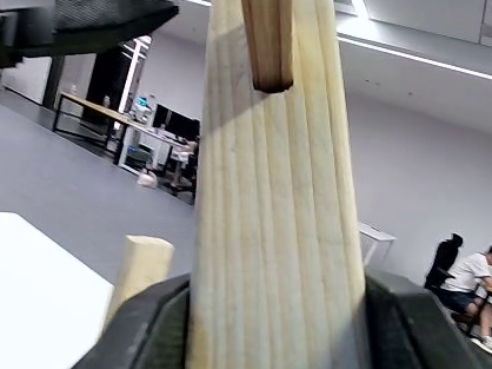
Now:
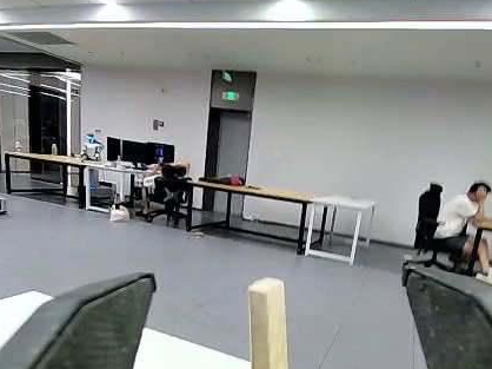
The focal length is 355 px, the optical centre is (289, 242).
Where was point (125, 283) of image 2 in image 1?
on the gripper
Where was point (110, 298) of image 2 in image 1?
on the gripper
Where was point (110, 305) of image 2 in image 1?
on the gripper
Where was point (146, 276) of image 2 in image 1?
on the gripper
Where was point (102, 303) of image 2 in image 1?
on the gripper
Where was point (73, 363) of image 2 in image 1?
on the gripper
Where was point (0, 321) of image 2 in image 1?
out of view
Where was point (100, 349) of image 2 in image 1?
on the gripper
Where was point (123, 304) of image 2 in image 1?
on the gripper
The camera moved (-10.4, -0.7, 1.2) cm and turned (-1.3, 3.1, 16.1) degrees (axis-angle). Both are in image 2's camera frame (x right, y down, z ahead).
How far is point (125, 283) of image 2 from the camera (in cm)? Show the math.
Same point in image 1: it moves with the camera, so can't triangulate
Depth by eye ≈ 8.5 cm
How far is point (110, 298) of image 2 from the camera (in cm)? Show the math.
Same point in image 1: it moves with the camera, so can't triangulate
Depth by eye ≈ 7.6 cm
